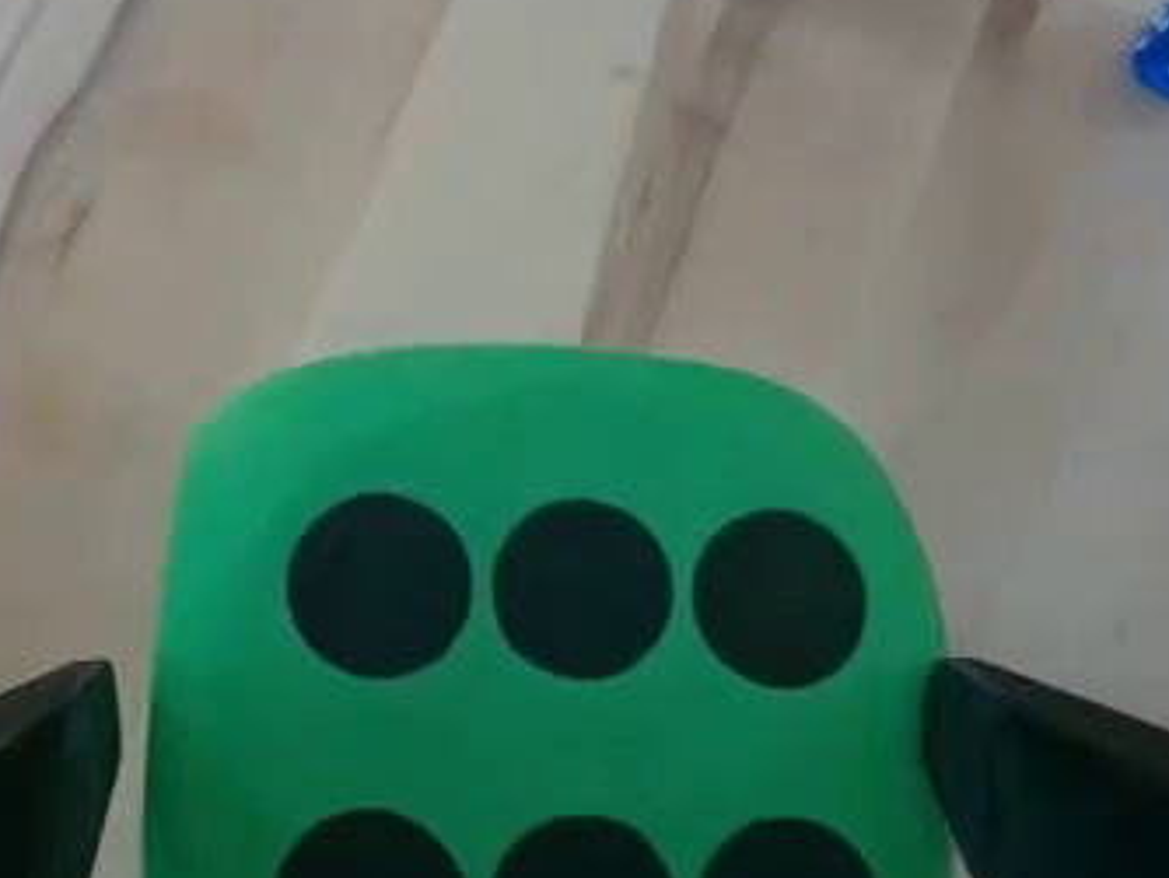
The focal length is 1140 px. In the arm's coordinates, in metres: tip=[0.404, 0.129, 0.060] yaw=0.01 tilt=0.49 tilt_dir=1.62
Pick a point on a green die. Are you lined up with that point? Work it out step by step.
Green die: pixel (547, 844)
Where the gripper would land: (527, 700)
Error right in the image: about 0.001 m
Error up in the image: about -0.012 m
Image right, in the arm's axes = (cos(yaw), sin(yaw)) = (cos(0.01), sin(0.01)) = (1.000, 0.010)
Image up, in the arm's axes = (-sin(yaw), cos(yaw)) = (-0.010, 1.000)
Move = error right * image right + error up * image up = 0.001 * (1.000, 0.010) + (-0.012) * (-0.010, 1.000) = (0.001, -0.012) m
Goal = tip + move = (0.404, 0.129) + (0.001, -0.012) = (0.405, 0.117) m
Distance to move = sqrt(0.001^2 + (-0.012)^2) = 0.012 m
Lined up (within 0.02 m)? 0.012 < 0.02, so yes
